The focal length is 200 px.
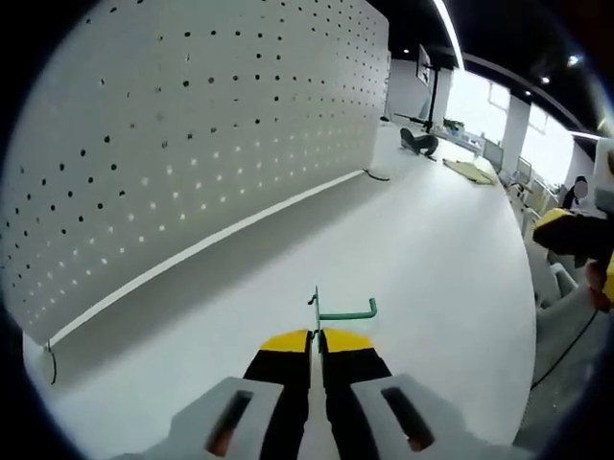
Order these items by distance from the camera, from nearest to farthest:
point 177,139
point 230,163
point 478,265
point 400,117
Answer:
point 177,139
point 230,163
point 478,265
point 400,117

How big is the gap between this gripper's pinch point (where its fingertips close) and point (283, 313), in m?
0.047

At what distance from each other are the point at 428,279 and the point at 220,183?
0.827ft

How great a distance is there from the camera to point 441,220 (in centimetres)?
29.7

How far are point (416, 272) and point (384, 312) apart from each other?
0.072 meters

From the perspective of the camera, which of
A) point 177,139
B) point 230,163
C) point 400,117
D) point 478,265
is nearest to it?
point 177,139

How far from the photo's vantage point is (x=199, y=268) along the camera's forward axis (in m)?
0.191

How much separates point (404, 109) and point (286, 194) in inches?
203.74

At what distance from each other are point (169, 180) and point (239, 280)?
0.119 metres

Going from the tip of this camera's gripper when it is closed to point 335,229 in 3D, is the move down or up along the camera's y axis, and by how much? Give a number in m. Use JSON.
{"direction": "up", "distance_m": 0.057}

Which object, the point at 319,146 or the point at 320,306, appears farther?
the point at 319,146

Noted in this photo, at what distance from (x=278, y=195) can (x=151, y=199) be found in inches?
6.61

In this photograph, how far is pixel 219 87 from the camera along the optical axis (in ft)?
0.448

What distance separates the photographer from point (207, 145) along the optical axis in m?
0.163

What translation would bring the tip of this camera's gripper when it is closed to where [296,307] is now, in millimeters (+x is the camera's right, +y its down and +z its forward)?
(-11, 13, 45)

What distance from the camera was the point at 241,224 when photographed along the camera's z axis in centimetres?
25.5

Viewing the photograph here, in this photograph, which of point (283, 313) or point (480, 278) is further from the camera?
point (480, 278)

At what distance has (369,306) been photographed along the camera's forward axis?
0.173m

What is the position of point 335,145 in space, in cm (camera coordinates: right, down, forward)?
(3.8, -14.8, 31.0)

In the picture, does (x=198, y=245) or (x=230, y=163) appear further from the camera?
(x=198, y=245)

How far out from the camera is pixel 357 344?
0.078m

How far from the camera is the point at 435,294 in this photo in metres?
0.182

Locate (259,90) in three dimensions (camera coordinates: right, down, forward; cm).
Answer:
(-5.5, -15.1, 16.8)

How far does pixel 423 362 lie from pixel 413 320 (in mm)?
43

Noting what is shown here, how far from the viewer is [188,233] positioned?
0.635ft

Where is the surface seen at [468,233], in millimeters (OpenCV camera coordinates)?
(271, -3, 275)

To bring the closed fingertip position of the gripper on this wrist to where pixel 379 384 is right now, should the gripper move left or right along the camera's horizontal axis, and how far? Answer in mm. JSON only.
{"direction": "right", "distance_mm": 24}
